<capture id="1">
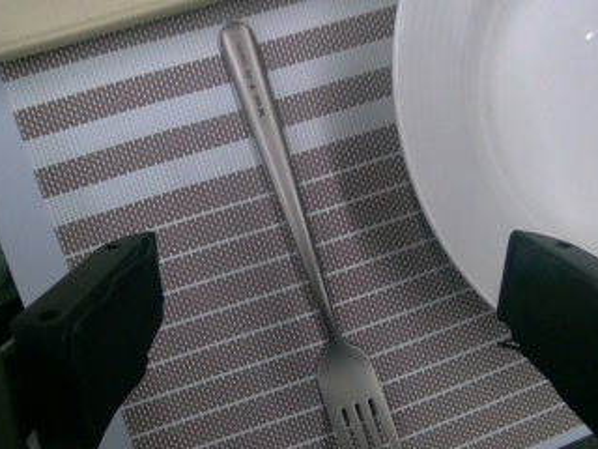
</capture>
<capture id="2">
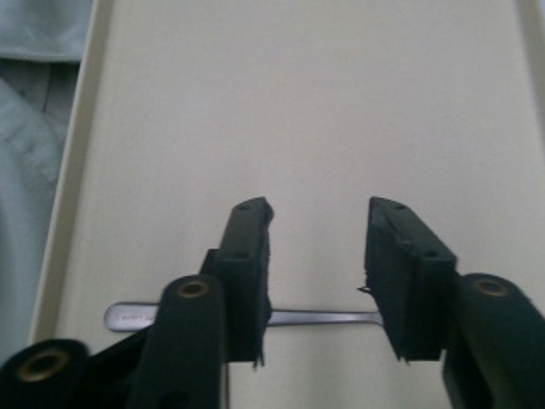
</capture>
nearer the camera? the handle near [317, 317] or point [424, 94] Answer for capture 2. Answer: the handle near [317, 317]
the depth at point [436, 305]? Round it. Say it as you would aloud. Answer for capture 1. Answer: seventeen centimetres
